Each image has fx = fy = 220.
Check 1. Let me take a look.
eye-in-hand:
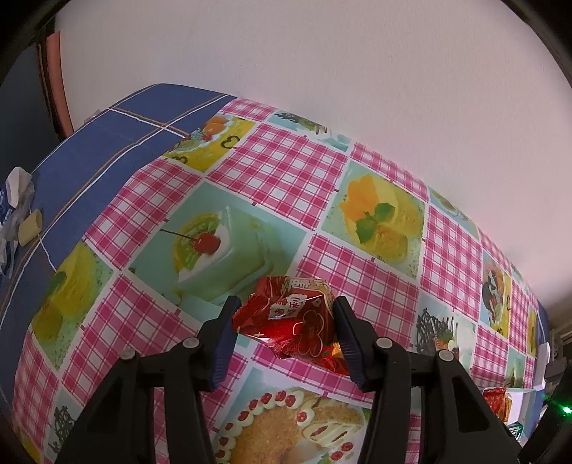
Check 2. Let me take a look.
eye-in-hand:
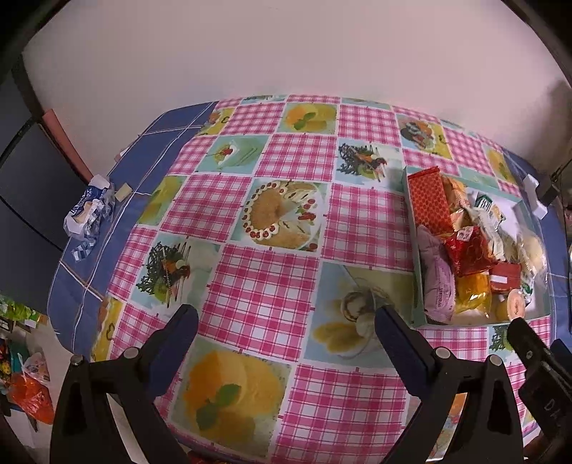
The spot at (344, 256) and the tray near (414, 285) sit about 9.6cm from each other.
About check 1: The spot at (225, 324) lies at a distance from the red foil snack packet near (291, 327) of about 3.2cm.
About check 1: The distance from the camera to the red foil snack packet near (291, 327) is 9.9cm.
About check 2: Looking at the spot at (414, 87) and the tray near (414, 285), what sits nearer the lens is the tray near (414, 285).
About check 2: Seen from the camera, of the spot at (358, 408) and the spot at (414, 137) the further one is the spot at (414, 137).
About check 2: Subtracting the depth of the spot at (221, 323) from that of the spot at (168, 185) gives 12.6cm.
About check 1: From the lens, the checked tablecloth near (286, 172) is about 23.1cm away.
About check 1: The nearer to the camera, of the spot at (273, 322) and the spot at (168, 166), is the spot at (273, 322).
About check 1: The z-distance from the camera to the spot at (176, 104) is 28.0cm.
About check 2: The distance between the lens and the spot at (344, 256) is 25.9cm.
